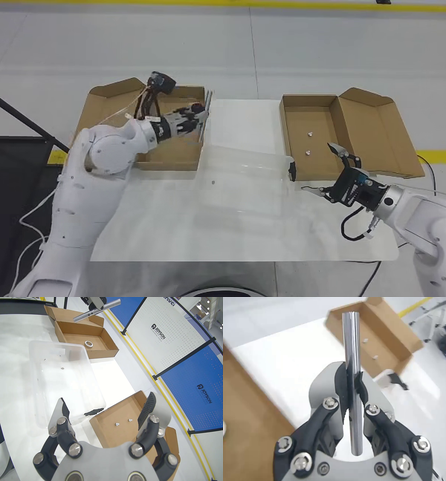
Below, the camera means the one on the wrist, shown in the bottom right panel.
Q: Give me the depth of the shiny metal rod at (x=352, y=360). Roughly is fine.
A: Around 5 in
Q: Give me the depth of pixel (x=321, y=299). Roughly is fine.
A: Around 57 in
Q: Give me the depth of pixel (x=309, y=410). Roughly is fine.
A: Around 15 in
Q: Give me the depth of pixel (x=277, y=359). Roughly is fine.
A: Around 15 in
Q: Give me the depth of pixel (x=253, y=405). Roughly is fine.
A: Around 13 in
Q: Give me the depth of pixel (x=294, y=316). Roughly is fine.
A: Around 48 in
